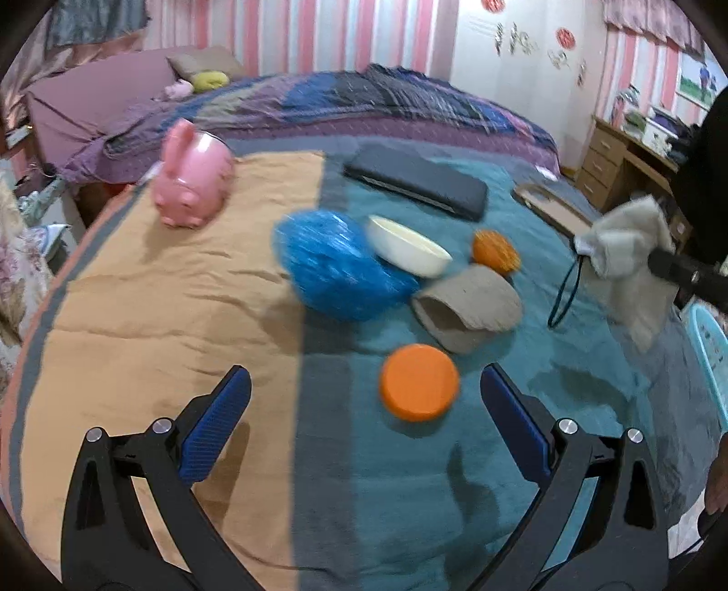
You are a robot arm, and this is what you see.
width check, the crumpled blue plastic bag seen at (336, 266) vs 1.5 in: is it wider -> yep
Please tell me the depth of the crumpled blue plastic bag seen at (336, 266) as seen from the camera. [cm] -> 14.7 cm
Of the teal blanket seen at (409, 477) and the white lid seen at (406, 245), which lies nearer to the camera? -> the teal blanket
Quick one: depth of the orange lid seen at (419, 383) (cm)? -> 12.6 cm
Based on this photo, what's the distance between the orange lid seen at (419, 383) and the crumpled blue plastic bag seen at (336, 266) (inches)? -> 2.9 in
